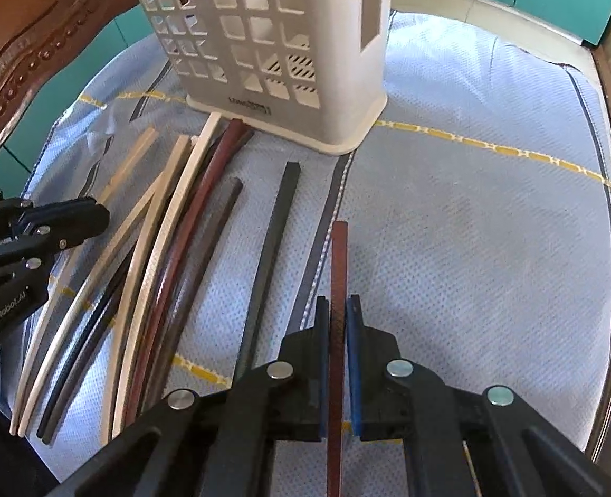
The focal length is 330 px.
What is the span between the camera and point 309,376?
8.4 centimetres

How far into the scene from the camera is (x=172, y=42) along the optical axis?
0.502ft

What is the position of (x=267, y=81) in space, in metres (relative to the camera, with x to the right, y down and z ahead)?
(-0.021, -0.082, 0.147)

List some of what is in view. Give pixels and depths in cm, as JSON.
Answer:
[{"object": "blue quilted cloth", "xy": [476, 225], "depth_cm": 14.5}, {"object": "red-brown chopstick", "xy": [339, 262], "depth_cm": 13.7}]

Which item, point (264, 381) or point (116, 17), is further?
point (116, 17)

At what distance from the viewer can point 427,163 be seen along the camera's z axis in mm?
163

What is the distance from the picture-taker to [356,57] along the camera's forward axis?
0.409 feet

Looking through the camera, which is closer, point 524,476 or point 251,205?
point 524,476

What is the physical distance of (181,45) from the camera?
0.499ft

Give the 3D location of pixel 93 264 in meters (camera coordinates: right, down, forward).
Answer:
(-0.127, 0.012, 0.164)

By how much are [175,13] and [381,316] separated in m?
0.183

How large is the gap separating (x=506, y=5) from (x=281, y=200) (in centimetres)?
147.6

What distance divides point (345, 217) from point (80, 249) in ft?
0.534

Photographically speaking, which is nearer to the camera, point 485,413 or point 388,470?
point 485,413

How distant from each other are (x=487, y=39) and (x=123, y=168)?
28.4 cm

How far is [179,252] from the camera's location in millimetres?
157

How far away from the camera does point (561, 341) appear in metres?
0.114

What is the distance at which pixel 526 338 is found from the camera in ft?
0.392
